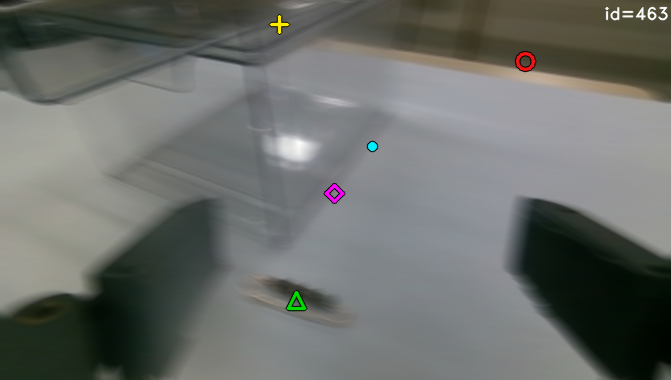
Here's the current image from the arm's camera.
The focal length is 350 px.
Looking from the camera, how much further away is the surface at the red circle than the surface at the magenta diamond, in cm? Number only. 112.9
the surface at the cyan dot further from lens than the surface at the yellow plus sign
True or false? true
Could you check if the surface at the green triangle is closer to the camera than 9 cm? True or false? false
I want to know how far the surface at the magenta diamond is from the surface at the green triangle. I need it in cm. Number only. 8.5
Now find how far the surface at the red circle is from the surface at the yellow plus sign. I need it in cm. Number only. 152.8
